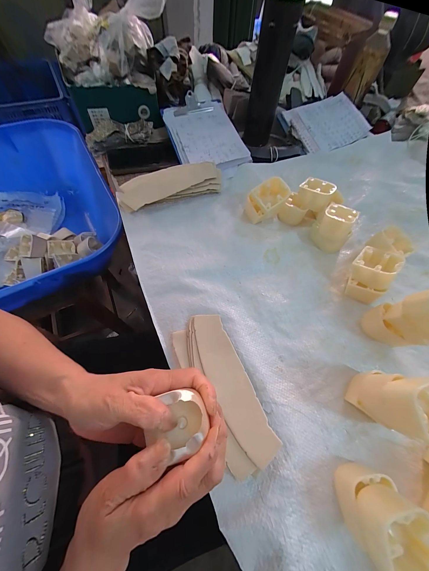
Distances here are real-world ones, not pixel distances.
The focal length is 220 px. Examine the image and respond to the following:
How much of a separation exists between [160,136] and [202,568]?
50.91 inches

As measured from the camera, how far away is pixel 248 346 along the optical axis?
297 mm

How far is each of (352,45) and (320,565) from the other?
3.267 ft

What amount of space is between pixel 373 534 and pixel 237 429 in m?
0.137

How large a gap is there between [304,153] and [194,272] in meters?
0.431

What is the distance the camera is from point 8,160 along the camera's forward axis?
0.711m

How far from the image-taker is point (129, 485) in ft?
0.467

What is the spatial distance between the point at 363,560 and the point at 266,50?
745mm

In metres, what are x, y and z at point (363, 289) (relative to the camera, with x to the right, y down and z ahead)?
(0.232, 0.009, 0.336)

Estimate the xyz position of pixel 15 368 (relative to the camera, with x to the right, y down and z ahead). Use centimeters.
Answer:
(-19.1, 8.1, 20.5)

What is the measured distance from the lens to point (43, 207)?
693mm

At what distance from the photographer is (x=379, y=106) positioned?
0.602 meters

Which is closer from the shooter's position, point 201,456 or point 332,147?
point 201,456

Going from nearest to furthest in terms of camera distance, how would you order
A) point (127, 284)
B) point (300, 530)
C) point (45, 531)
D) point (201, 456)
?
point (201, 456), point (45, 531), point (300, 530), point (127, 284)

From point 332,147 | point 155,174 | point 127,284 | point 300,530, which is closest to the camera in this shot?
point 300,530

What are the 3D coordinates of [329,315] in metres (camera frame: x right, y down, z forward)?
(0.180, 0.049, 0.333)

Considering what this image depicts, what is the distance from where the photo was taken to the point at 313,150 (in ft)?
1.782

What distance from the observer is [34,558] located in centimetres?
16.4

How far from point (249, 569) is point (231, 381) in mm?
179

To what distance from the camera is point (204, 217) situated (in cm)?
41.9

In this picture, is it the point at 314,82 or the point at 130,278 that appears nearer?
the point at 314,82

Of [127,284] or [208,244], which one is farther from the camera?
[127,284]

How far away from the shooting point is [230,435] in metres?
0.238
